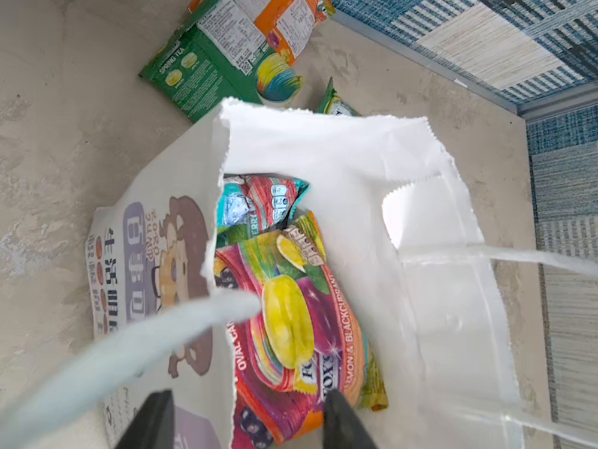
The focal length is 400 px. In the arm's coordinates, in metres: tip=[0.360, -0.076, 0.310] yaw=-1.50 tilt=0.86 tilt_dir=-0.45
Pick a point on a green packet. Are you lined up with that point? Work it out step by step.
Green packet: pixel (218, 62)
Spot straight below the gripper: (66, 330)
Error right in the picture ~ 0.120 m
Error up in the picture ~ 0.251 m
Picture right, in the arm's axes = (cos(yaw), sin(yaw)) = (cos(-1.50), sin(-1.50)) = (0.071, -0.997)
Picture up, in the arm's axes = (-sin(yaw), cos(yaw)) = (0.997, 0.071)
Move = error right * picture right + error up * picture up = 0.120 * (0.071, -0.997) + 0.251 * (0.997, 0.071) = (0.259, -0.102) m
Goal = tip + move = (0.360, -0.076) + (0.259, -0.102) = (0.619, -0.178) m
Length of the move = sqrt(0.259**2 + (-0.102)**2) = 0.278 m
Lined up (within 0.02 m)? 0.278 >= 0.02, so no
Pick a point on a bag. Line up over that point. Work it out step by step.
Bag: pixel (386, 196)
Spot straight below the gripper: (66, 330)
Error right in the picture ~ 0.165 m
Error up in the picture ~ 0.085 m
Picture right, in the arm's axes = (cos(yaw), sin(yaw)) = (cos(-1.50), sin(-1.50)) = (0.071, -0.997)
Picture up, in the arm's axes = (-sin(yaw), cos(yaw)) = (0.997, 0.071)
Move = error right * picture right + error up * picture up = 0.165 * (0.071, -0.997) + 0.085 * (0.997, 0.071) = (0.096, -0.158) m
Goal = tip + move = (0.360, -0.076) + (0.096, -0.158) = (0.456, -0.234) m
Length of the move = sqrt(0.096**2 + (-0.158)**2) = 0.185 m
Lined up before the move (within 0.02 m)? 0.185 >= 0.02, so no
